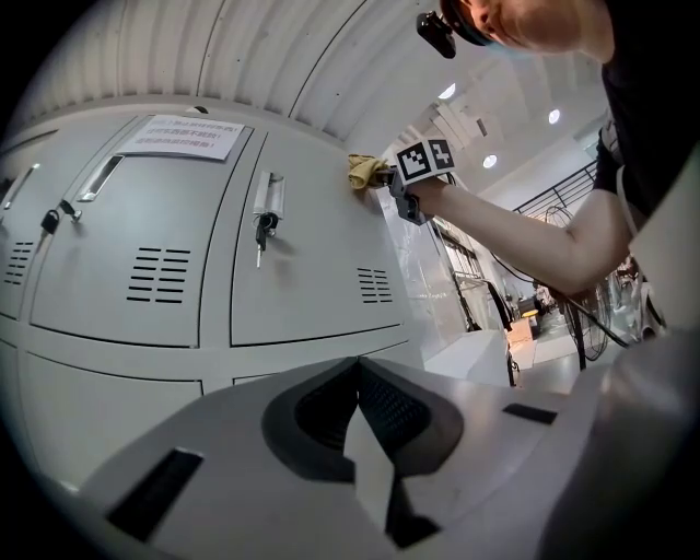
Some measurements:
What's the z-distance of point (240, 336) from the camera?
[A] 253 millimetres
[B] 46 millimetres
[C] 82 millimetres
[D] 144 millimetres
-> [D] 144 millimetres
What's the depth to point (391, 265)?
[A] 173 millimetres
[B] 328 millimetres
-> [B] 328 millimetres
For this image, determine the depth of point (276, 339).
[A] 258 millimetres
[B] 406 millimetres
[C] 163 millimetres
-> [C] 163 millimetres
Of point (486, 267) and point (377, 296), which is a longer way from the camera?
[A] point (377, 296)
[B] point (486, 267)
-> [B] point (486, 267)
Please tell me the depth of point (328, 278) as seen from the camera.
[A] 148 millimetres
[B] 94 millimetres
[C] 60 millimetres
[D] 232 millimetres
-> [D] 232 millimetres
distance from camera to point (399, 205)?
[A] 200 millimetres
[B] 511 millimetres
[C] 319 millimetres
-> [C] 319 millimetres
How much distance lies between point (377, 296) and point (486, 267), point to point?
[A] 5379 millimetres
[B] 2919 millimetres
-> [A] 5379 millimetres
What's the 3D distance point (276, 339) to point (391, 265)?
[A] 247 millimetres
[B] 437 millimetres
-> [A] 247 millimetres
